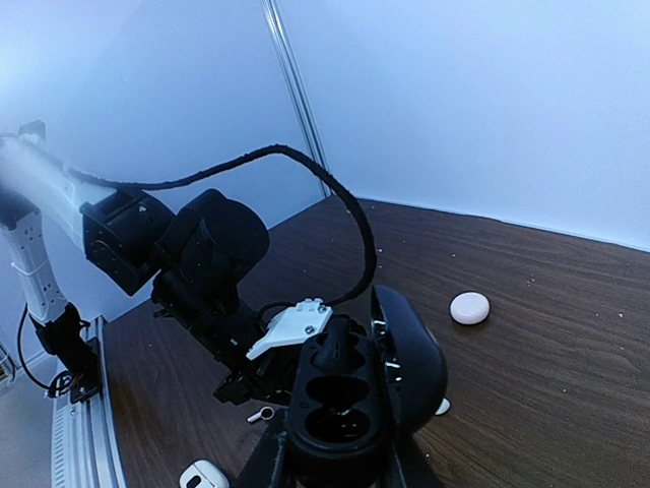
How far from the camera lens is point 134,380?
46.0 cm

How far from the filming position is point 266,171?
0.905 meters

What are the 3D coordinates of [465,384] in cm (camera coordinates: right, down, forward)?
(14.0, 14.7, 31.5)

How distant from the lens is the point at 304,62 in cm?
83.6

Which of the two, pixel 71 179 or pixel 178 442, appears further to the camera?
pixel 178 442

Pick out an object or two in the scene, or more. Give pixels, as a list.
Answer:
- open black charging case (350, 407)

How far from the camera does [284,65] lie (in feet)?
2.842

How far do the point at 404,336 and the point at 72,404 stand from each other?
61.9 centimetres

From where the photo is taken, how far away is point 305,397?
3.01 inches

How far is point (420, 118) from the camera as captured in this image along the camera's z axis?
64.7 centimetres

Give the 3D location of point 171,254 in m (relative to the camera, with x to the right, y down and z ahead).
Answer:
(-0.127, 0.010, 0.257)

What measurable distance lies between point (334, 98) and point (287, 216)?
35.2 cm

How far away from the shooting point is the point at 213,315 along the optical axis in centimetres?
27.9

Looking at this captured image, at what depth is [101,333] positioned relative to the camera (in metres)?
0.624

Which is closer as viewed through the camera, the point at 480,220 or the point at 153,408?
the point at 153,408

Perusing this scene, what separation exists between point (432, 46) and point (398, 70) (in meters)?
0.101

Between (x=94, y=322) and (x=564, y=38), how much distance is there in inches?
42.34

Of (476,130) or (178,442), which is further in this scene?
(476,130)
